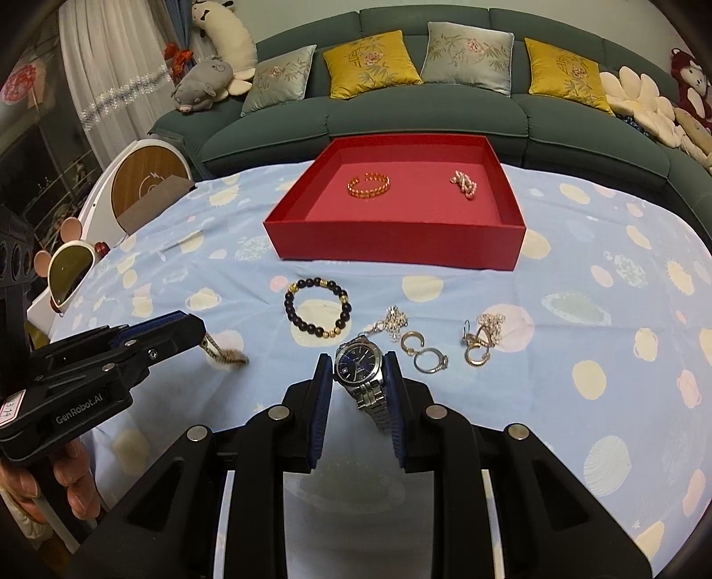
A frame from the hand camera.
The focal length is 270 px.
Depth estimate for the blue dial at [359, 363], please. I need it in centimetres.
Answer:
Looks like 11.8 cm.
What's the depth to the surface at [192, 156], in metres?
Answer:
Estimated at 1.094 m.
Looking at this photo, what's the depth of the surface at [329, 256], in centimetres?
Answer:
Around 26.6 cm.
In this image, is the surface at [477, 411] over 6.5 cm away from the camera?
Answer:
Yes
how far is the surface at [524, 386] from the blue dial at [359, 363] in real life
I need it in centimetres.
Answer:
approx 12.4 cm
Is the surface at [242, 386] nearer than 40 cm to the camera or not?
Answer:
Yes
